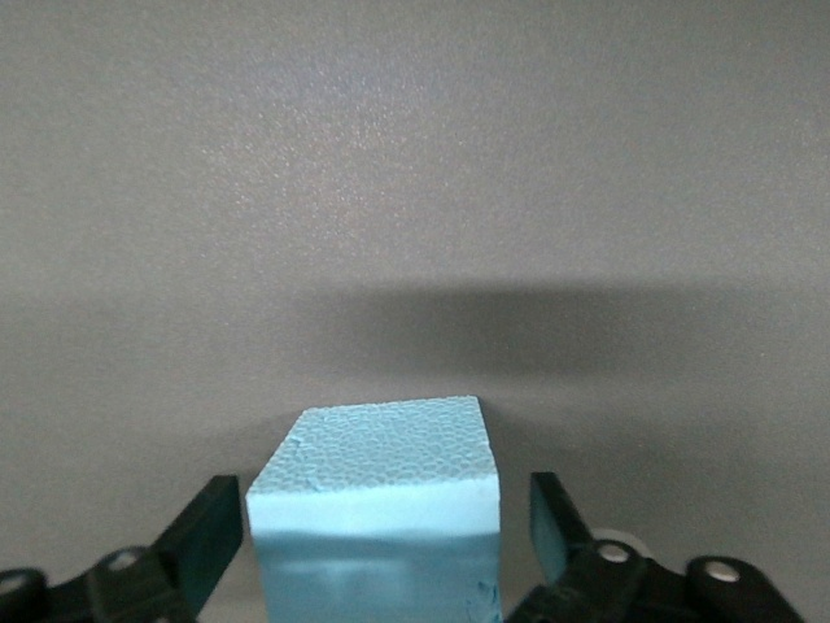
Prompt: From fingertips to the blue block, what's the distance? Roughly is fine.
Response: approximately 59 mm

